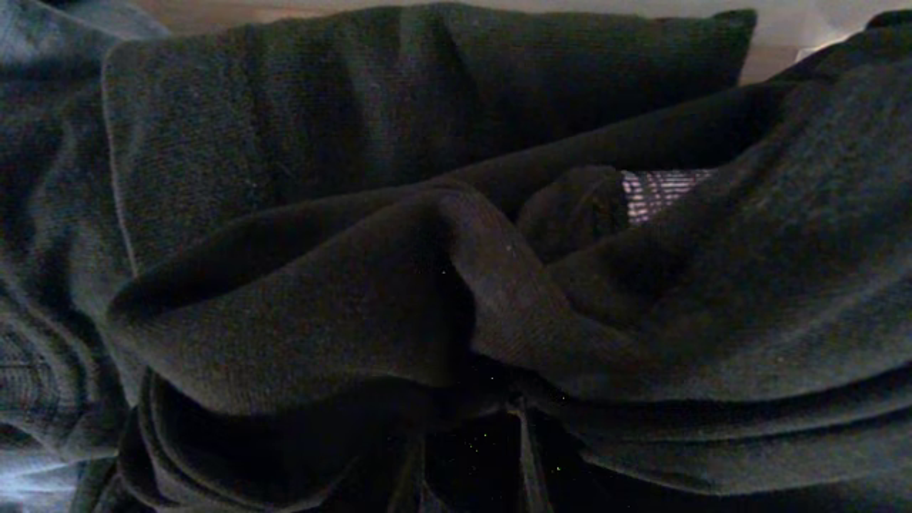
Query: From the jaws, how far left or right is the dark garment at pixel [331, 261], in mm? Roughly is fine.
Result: 19 millimetres left
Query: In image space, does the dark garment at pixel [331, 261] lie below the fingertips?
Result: no
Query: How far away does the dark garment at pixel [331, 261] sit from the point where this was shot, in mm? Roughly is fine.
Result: 73 millimetres
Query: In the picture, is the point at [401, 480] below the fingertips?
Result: yes
